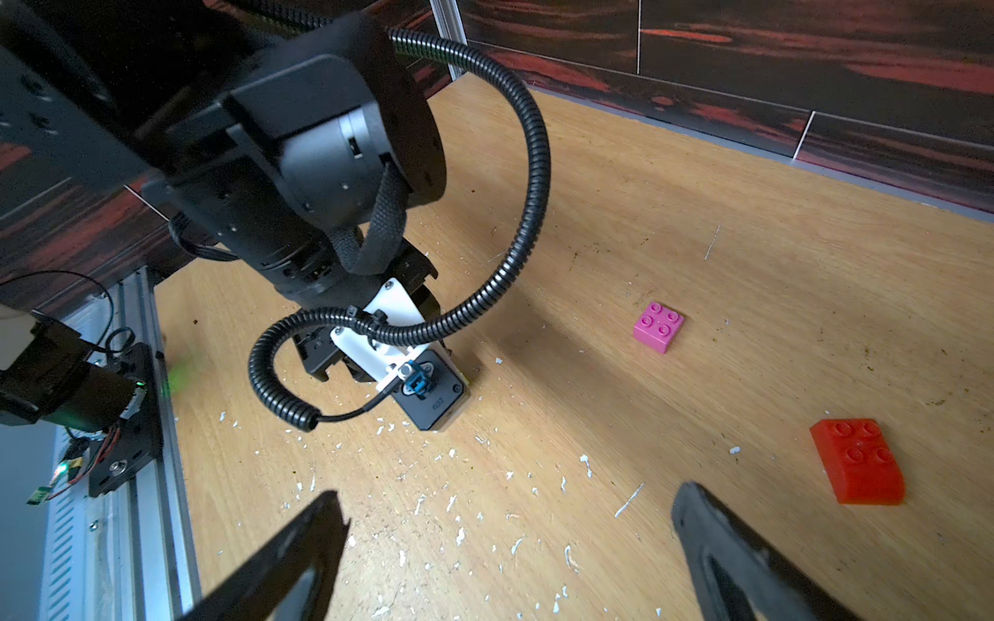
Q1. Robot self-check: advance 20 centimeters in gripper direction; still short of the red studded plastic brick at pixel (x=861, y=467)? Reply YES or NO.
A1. NO

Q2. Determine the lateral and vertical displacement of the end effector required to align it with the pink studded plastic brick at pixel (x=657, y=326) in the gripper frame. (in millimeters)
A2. right: 137 millimeters, down: 65 millimeters

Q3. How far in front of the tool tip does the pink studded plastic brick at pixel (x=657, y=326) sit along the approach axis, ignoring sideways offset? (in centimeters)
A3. 20.9 centimeters

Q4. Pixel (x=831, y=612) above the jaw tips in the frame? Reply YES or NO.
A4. NO

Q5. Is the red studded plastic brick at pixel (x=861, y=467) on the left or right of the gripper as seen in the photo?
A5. right

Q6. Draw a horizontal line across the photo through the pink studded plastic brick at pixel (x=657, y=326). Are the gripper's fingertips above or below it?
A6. below

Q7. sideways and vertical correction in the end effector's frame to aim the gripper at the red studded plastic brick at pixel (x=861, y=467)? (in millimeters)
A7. right: 230 millimeters, down: 98 millimeters

